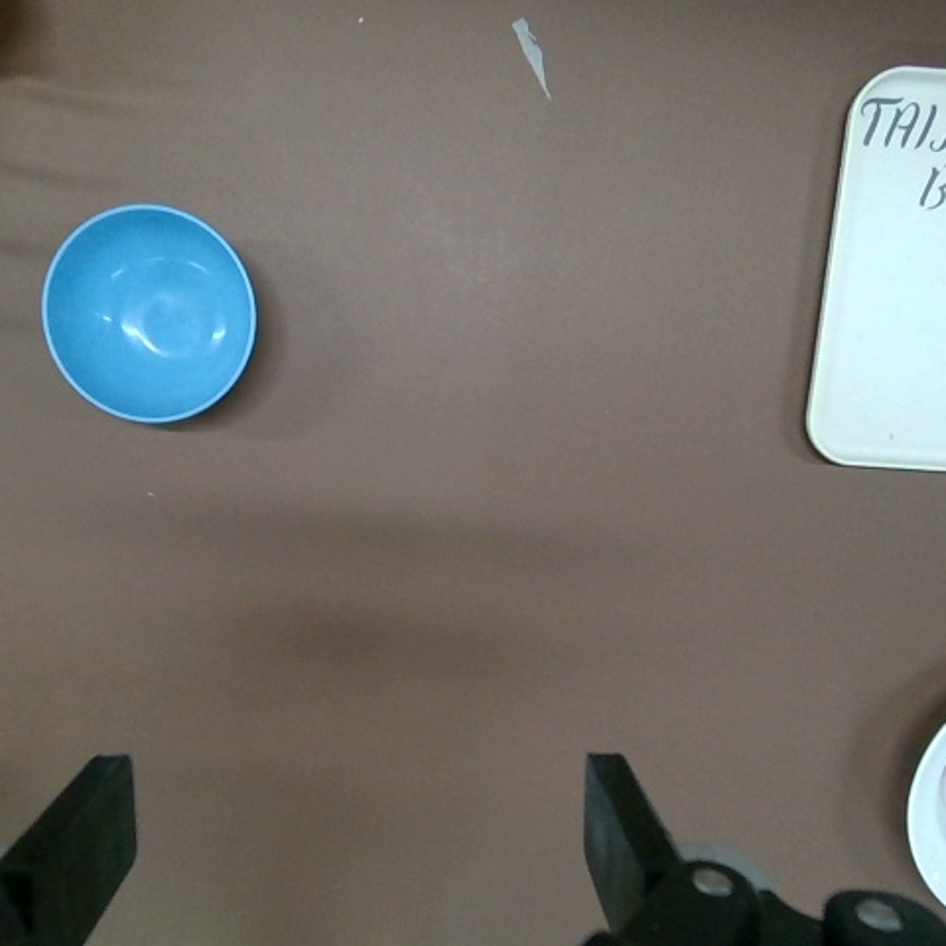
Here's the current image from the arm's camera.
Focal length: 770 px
From the lens, the blue bowl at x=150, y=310 is about 51.2 centimetres away.
In gripper coordinates, the vertical delta from the gripper's pointing axis to the blue bowl is 14.6 centimetres up.
The left/right displacement of the blue bowl relative to the tool tip is 16.5 centimetres left.
